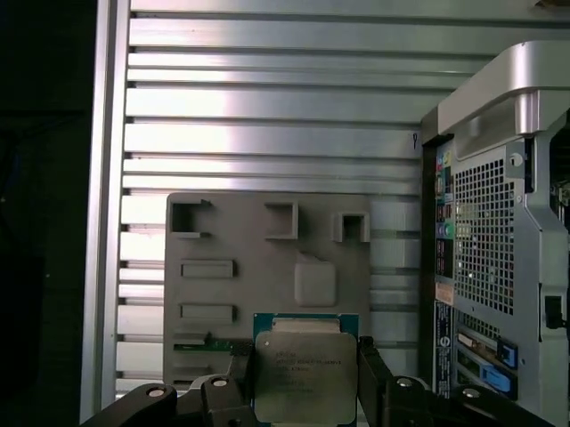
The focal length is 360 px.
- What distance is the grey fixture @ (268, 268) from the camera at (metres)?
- about 0.38 metres
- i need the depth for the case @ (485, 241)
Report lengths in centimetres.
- about 27 centimetres
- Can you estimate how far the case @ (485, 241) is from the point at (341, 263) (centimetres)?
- about 14 centimetres
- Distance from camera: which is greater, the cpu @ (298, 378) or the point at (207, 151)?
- the point at (207, 151)
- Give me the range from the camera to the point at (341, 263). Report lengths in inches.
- about 15 inches
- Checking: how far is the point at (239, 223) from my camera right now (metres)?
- about 0.38 metres
